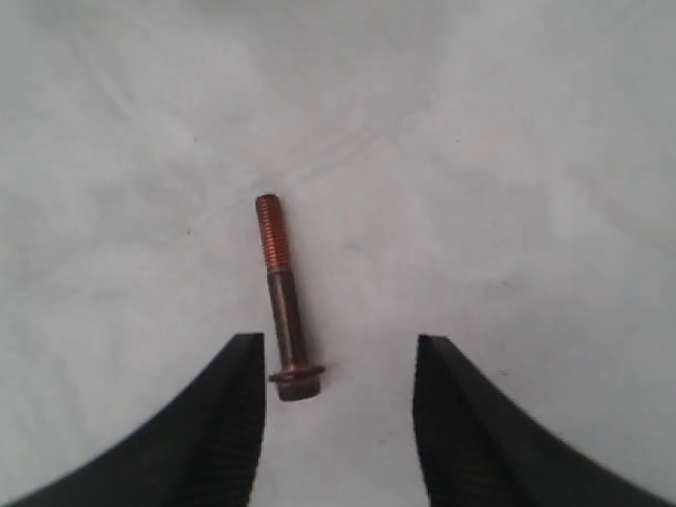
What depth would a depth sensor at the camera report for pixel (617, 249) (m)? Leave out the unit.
0.200

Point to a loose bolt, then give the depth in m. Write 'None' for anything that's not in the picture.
(284, 296), 0.190 m

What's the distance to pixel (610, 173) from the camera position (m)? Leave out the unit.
0.201

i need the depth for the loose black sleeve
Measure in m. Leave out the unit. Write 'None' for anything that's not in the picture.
None

